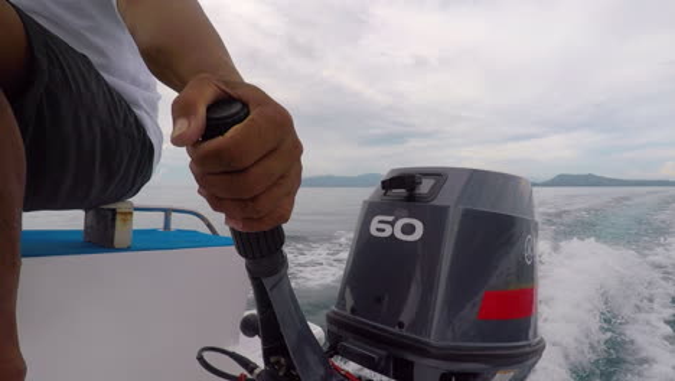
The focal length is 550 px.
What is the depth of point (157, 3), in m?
0.460
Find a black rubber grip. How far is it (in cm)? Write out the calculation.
Pixel: (243, 240)
Edge pixels: (219, 101), (263, 257)
Span in pixels = sqrt((263 - 219)^2 + (257 - 101)^2) = 162 px
Actual span ≈ 13.0 cm
Depth = focal length * actual span / span in pixels = 550 * 13.0 / 162 = 44.1 cm
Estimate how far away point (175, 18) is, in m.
0.455
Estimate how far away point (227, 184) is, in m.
0.337
